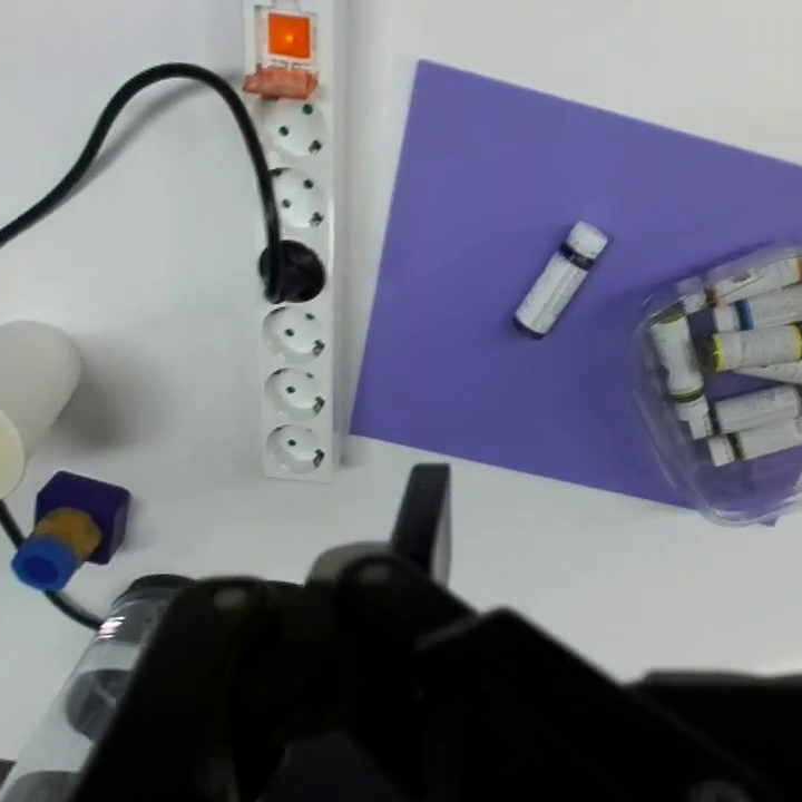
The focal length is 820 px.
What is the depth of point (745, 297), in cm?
51.7
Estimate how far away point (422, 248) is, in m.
0.522
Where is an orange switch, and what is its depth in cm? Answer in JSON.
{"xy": [289, 35], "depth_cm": 42.6}
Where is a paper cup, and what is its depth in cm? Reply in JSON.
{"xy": [27, 368], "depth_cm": 49.7}
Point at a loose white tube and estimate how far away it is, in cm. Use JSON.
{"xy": [561, 280], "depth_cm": 50.7}
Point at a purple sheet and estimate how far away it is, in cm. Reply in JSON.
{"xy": [495, 355], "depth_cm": 56.0}
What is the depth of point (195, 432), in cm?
58.7
